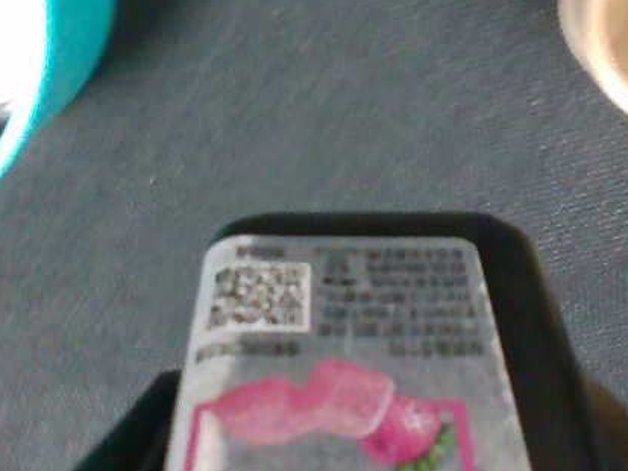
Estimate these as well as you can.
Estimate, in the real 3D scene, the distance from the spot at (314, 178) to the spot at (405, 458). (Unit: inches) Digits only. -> 7.3
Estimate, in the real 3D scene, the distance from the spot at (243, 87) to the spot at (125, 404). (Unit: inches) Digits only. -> 4.4
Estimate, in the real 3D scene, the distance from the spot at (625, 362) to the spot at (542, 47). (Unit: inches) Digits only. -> 4.0
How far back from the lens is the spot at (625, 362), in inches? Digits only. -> 11.0
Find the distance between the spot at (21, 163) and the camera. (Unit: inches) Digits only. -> 10.5
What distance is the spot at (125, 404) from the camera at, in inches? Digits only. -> 11.7
